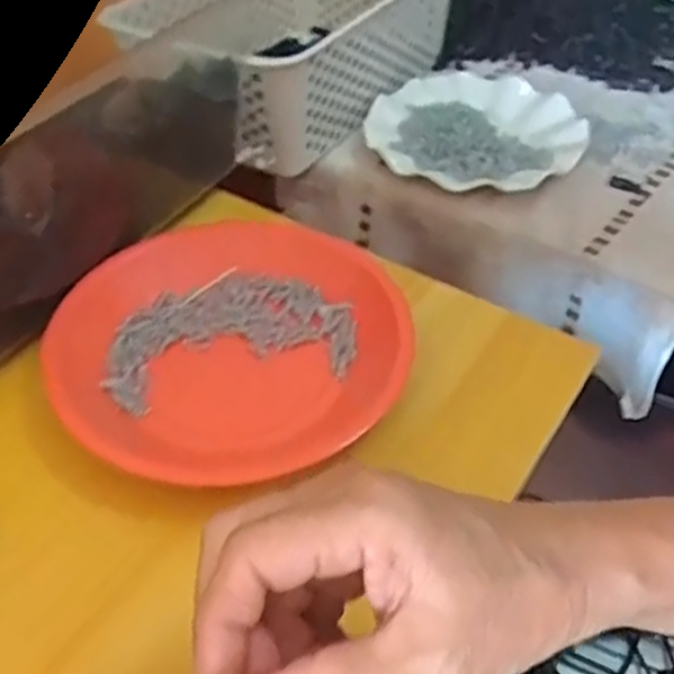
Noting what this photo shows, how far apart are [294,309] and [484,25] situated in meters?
0.477

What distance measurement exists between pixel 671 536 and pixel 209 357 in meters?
0.262

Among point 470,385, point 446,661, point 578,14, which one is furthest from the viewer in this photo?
point 578,14

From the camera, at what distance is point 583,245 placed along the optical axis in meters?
0.571

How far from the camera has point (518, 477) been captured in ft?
1.690

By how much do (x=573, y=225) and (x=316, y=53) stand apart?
0.772ft

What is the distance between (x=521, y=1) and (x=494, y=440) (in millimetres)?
538

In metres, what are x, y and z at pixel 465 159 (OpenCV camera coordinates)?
(0.104, -0.144, 0.621)

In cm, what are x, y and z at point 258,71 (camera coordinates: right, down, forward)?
(-5.9, -19.8, 56.5)

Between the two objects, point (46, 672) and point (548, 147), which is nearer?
point (46, 672)

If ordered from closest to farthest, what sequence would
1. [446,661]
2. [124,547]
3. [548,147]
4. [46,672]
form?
[446,661]
[46,672]
[124,547]
[548,147]

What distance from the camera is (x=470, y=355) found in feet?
1.636

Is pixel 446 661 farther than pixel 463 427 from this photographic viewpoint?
No

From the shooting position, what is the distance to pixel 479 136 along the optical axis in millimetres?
640

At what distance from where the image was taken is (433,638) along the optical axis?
0.742ft

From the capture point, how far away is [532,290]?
610mm

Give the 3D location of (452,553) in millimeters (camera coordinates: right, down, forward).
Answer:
(34, 64, 233)

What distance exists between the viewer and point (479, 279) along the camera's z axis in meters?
0.643

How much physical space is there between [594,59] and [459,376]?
448 millimetres

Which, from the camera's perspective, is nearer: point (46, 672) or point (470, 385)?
point (46, 672)

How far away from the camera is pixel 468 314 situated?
48.9cm

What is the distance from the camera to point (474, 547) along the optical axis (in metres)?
0.237
